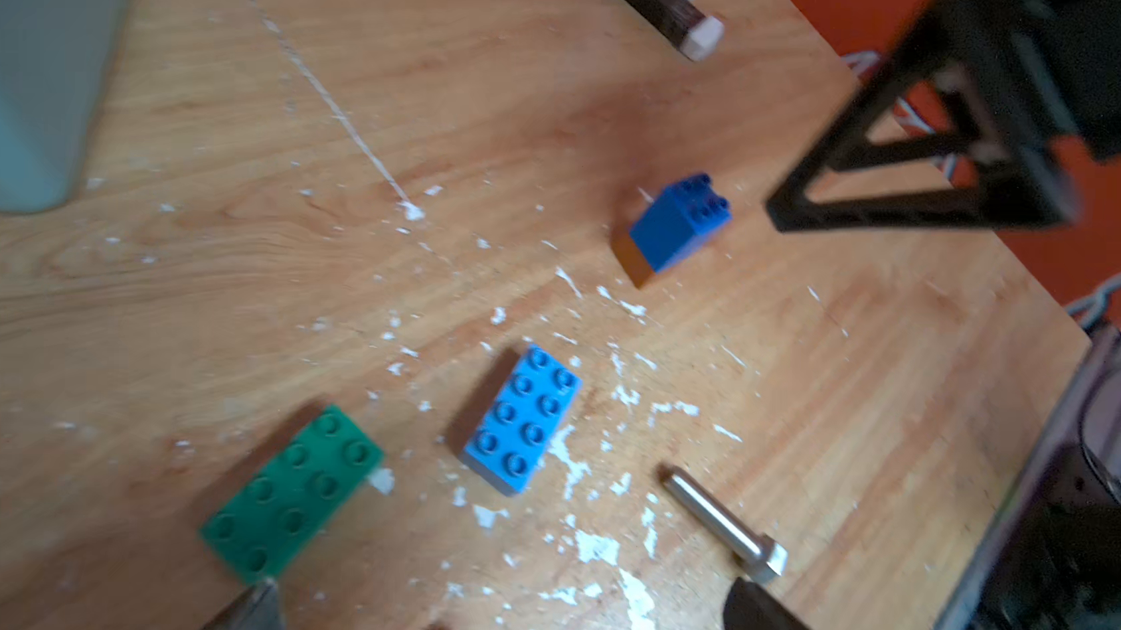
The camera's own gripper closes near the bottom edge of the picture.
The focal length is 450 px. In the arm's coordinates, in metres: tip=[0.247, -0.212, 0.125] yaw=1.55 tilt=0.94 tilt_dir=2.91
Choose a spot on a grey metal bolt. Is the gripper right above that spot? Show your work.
Grey metal bolt: at (762, 555)
Going straight down, the gripper lands at: (425, 589)
Error right in the image ≈ 0.164 m
Error up in the image ≈ 0.012 m
Image right, in the arm's axes = (cos(yaw), sin(yaw)) = (cos(1.55), sin(1.55)) = (0.021, 1.000)
Image up, in the arm's axes = (-sin(yaw), cos(yaw)) = (-1.000, 0.021)
Move = error right * image right + error up * image up = 0.164 * (0.021, 1.000) + 0.012 * (-1.000, 0.021) = (-0.009, 0.164) m
Target = tip + move = (0.247, -0.212) + (-0.009, 0.164) = (0.238, -0.048) m
Length of the move = sqrt((-0.009)^2 + 0.164^2) = 0.164 m
Lined up (within 0.02 m)? 0.164 >= 0.02, so no
